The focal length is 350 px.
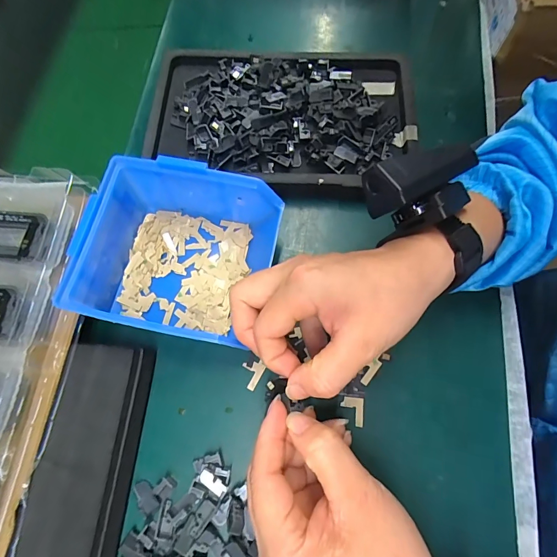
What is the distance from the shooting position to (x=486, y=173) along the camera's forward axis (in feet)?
0.784

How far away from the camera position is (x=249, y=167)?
0.315 meters

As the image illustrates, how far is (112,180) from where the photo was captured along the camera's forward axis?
0.256m

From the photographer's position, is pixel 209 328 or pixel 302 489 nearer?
pixel 302 489

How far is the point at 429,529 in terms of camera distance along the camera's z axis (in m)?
0.233

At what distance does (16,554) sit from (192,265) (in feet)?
0.716

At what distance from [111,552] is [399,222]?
27.8cm

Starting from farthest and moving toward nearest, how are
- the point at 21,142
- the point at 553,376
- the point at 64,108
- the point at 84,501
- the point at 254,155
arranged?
the point at 21,142
the point at 64,108
the point at 254,155
the point at 553,376
the point at 84,501

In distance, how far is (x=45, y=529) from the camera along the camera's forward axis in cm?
21.9

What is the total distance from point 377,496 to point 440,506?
0.107m

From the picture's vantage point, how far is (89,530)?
21.4 cm

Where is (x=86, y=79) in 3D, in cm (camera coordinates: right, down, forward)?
(-23.4, -24.3, 42.8)

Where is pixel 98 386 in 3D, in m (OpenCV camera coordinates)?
(-0.124, 0.074, 0.241)

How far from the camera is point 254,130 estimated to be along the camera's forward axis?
31.9 cm

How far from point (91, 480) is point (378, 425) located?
19.9cm

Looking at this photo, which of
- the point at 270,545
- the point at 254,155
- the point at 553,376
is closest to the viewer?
the point at 270,545

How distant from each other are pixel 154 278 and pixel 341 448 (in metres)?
0.200

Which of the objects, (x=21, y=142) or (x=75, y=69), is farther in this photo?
(x=21, y=142)

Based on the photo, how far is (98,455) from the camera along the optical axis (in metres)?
0.227

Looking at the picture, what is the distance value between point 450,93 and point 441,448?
1.095 feet

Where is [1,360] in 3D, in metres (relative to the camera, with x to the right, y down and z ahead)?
(-0.179, 0.053, 0.227)

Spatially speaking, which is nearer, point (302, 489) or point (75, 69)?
point (302, 489)

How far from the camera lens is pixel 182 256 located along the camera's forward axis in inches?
11.84
